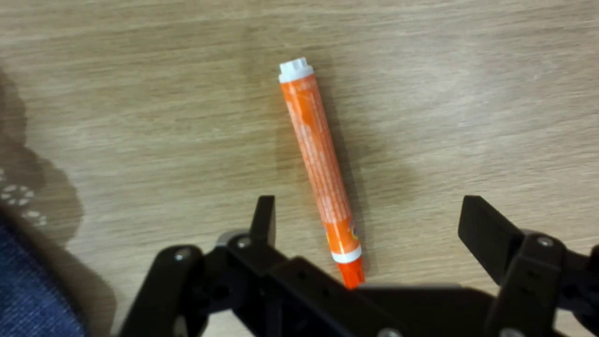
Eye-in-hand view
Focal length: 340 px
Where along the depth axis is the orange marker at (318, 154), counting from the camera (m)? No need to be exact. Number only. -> 0.16
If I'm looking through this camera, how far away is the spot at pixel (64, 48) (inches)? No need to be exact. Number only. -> 6
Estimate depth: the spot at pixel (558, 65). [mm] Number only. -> 173
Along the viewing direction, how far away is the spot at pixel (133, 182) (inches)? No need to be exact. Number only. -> 7
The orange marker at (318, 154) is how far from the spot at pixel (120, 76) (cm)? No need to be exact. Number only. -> 10
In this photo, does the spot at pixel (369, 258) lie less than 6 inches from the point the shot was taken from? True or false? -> false
